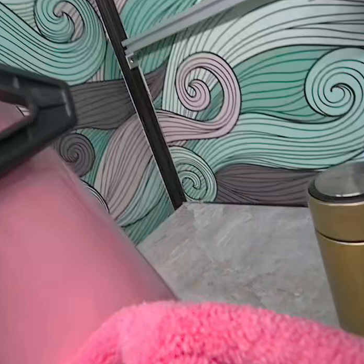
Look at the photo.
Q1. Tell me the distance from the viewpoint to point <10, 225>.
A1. 10.0 centimetres.

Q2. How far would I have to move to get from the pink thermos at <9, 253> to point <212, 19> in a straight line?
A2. 68.6 centimetres

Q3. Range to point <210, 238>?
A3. Roughly 73.4 centimetres from the viewpoint.

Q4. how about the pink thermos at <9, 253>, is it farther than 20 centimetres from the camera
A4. No

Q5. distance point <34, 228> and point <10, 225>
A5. About 0.7 centimetres apart.

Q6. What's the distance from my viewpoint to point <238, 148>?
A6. 79.6 centimetres.

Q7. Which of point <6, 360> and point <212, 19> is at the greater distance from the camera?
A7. Point <212, 19> is further.

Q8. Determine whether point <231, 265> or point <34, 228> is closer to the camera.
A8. It looks like point <34, 228> is nearer.

